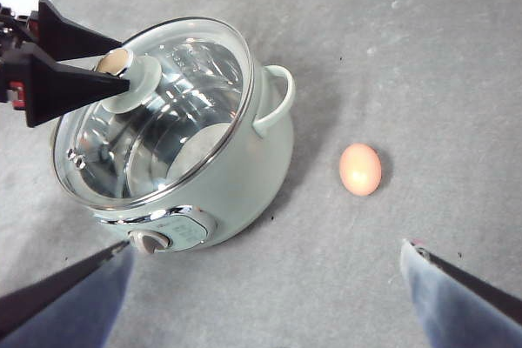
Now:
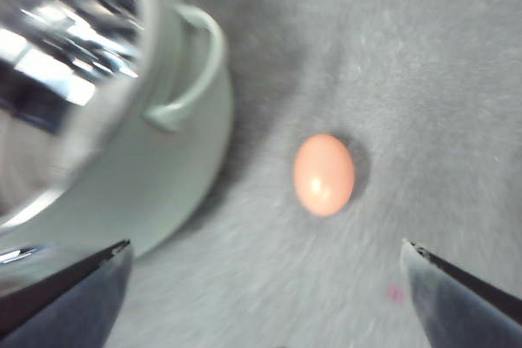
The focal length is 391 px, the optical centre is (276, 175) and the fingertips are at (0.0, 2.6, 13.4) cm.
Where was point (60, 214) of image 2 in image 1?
[193, 189]
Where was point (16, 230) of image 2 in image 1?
[163, 198]
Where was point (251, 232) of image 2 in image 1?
[311, 216]
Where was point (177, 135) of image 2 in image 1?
[266, 141]
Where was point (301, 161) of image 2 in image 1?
[344, 161]
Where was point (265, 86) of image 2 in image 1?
[314, 122]
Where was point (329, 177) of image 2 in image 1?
[365, 169]
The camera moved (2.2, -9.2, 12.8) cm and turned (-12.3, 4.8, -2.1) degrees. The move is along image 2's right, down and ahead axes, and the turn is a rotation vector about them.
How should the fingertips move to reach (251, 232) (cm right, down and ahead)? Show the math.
Match in image 1: (311, 216)
Lens distortion: small
Corrected for the turn = (311, 216) rotated by (12.3, -4.8, 2.1) degrees = (278, 132)
Parallax in y = 132 - 232 = -100 px
Pixels from centre = 132 - 175 = -43 px
Depth = (focal length * move down - pixels from centre * move ahead) / parallax = (391 * (-9.2) - (-43) * 12.8) / (-100) = (-3597.2 - (-550.4)) / (-100) = -3046.8 / (-100) = 30.5 cm
Right of the camera = (x - centre x) * depth / focal length = (251 - 276) * 30.5 / 391 = -2.0 cm
Down from the camera = (y - centre y) * depth / focal length = (232 - 175) * 30.5 / 391 = 4.4 cm
From the fingertips = (right, down, depth) - fingertips = (-2.0, 4.4, 30.5) - (0.0, 2.6, 13.4) = (-2.0, 1.8, 17.1) cm
Between the fingers? no
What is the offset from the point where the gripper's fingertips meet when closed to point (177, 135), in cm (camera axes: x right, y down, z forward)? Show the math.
Match in image 1: (266, 141)
Lens distortion: small
Corrected for the turn = (266, 141) rotated by (12.3, -4.8, 2.1) degrees = (235, 52)
Parallax in y = 52 - 135 = -83 px
Pixels from centre = 52 - 175 = -123 px
Depth = (focal length * move down - pixels from centre * move ahead) / parallax = (391 * (-9.2) - (-123) * 12.8) / (-83) = (-3597.2 - (-1574.4)) / (-83) = -2022.8 / (-83) = 24.4 cm
Right of the camera = (x - centre x) * depth / focal length = (177 - 276) * 24.4 / 391 = -6.2 cm
Down from the camera = (y - centre y) * depth / focal length = (135 - 175) * 24.4 / 391 = -2.5 cm
From the fingertips = (right, down, depth) - fingertips = (-6.2, -2.5, 24.4) - (0.0, 2.6, 13.4) = (-6.2, -5.1, 11.0) cm
Between the fingers? no
